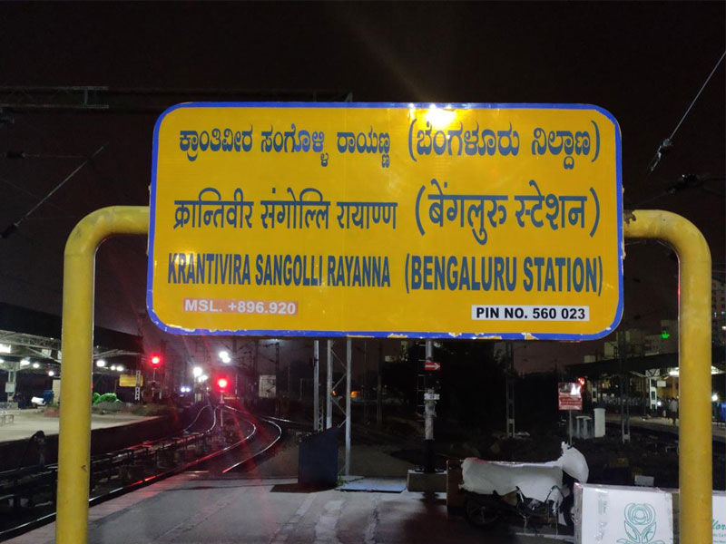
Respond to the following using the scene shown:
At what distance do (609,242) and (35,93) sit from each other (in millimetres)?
19809

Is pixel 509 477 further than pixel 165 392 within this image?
No

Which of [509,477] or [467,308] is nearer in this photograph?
[467,308]

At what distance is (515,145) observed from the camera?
136 inches

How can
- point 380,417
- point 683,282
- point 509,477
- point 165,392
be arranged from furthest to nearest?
point 165,392
point 380,417
point 509,477
point 683,282

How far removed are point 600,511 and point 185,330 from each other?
9.82 feet

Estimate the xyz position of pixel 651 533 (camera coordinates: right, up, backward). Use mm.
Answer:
(1758, -1598, -3969)

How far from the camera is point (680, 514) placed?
3.17 metres

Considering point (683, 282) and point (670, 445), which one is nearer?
point (683, 282)

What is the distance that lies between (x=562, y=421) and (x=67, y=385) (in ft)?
172

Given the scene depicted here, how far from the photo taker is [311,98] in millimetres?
17500

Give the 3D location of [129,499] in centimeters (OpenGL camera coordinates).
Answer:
(-479, -466, -1332)

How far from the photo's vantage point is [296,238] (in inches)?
135

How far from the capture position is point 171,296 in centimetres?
339

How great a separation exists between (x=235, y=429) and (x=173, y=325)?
44192 millimetres

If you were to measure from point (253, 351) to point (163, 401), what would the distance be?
71.1 ft

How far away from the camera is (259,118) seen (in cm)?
354

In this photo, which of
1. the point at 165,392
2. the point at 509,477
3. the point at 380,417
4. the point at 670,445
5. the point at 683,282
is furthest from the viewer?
the point at 165,392

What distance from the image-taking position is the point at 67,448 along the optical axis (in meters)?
3.20

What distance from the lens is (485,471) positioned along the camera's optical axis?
11031 millimetres

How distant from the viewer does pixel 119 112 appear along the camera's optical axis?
1916 centimetres

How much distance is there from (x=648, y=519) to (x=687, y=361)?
138 cm

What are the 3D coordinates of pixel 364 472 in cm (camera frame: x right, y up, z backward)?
(4, -656, -2123)
